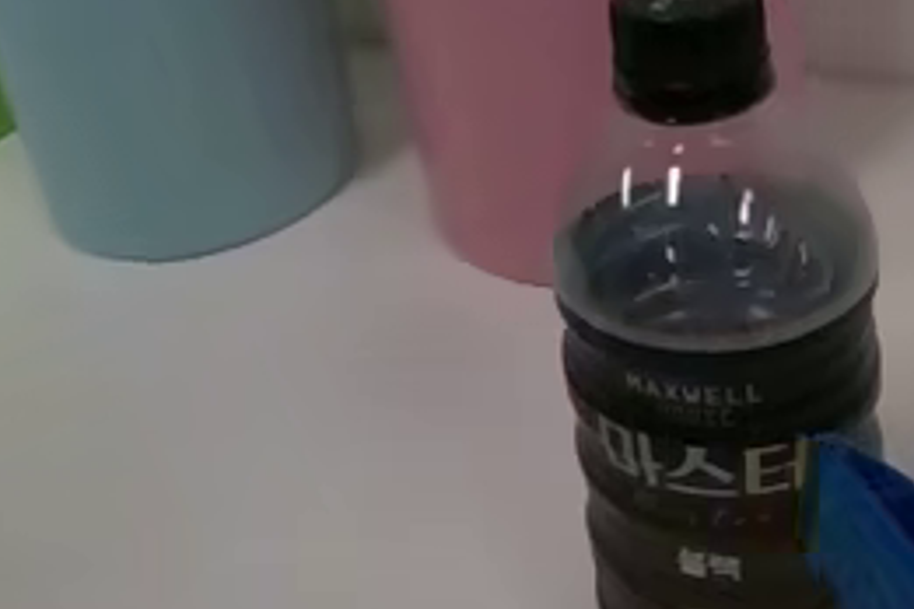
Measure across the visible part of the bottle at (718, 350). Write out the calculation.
Physical span ≈ 6.5 cm
Edge pixels: (562, 356), (877, 344)
Span in the image = √((877 - 562)² + (356 - 344)²) = 315 px
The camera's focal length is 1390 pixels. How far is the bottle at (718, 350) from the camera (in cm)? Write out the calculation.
Depth = focal length × physical span / span in the image = 1390 × 6.5 / 315 = 28.7 cm
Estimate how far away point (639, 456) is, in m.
0.29
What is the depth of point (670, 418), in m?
0.28
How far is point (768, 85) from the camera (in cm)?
27.1
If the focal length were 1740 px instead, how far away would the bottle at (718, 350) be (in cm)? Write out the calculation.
Depth = focal length × physical span / span in the image = 1740 × 6.5 / 315 = 35.9 cm
